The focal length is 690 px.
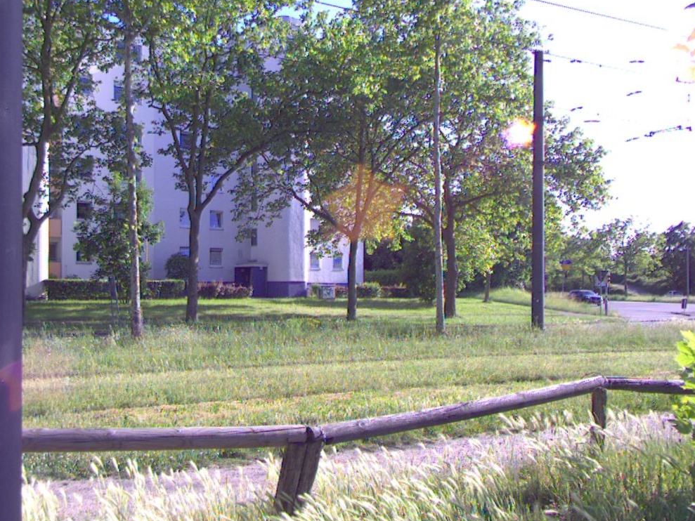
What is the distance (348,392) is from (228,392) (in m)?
1.48

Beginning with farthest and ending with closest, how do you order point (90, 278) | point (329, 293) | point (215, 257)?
point (215, 257)
point (329, 293)
point (90, 278)

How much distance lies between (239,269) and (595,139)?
28.3 m

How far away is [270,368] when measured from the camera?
10141 mm

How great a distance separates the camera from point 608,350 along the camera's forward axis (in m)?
16.3

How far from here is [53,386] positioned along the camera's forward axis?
766 centimetres

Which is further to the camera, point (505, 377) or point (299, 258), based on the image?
point (299, 258)

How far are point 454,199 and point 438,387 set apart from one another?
92.9 ft

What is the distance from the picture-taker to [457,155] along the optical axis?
1343 inches

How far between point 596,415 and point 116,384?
5.49m

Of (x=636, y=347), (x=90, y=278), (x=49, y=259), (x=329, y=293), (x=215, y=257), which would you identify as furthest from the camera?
(x=215, y=257)

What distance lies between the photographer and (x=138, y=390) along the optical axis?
8.08 meters

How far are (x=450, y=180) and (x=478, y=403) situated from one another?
29.3 metres

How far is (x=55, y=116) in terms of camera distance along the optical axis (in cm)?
2005

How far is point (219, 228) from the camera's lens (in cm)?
5249

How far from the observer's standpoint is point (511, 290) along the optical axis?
62.2 meters

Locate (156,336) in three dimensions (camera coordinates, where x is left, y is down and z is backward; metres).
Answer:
(3.46, 1.33, -12.14)

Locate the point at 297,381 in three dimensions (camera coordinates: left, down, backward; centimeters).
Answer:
(68, 157, -929)

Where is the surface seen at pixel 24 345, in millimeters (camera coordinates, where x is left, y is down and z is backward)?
(6305, 1609, -12715)

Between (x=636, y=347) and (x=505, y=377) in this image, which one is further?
(x=636, y=347)

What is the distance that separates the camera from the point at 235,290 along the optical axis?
47314 millimetres

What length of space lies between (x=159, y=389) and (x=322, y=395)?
78.5 inches

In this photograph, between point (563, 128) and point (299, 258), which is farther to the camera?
point (299, 258)
